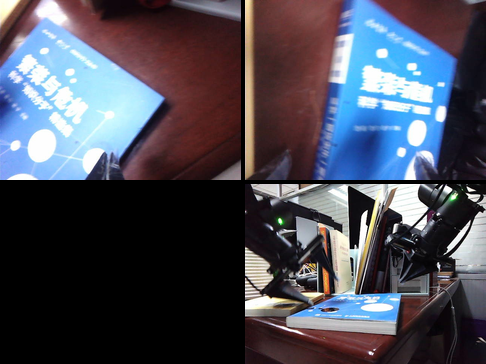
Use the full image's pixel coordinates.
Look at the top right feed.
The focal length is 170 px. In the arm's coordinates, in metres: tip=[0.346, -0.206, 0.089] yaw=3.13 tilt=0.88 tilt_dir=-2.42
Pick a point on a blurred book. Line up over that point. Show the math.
Blurred book: pixel (396, 104)
Where the gripper would land: (327, 147)
Offset right in the picture ≈ 0.066 m
Offset up in the picture ≈ 0.028 m
Picture right, in the arm's axes = (cos(yaw), sin(yaw)) = (cos(3.13), sin(3.13)) = (-1.000, 0.012)
Picture up, in the arm's axes = (-sin(yaw), cos(yaw)) = (-0.012, -1.000)
Move = offset right * picture right + offset up * picture up = 0.066 * (-1.000, 0.012) + 0.028 * (-0.012, -1.000) = (-0.066, -0.027) m
Goal = tip + move = (0.346, -0.206) + (-0.066, -0.027) = (0.280, -0.233) m
Length of the move = sqrt((-0.066)^2 + (-0.027)^2) = 0.071 m
Lined up to begin with (within 0.02 m)? 0.071 >= 0.02, so no
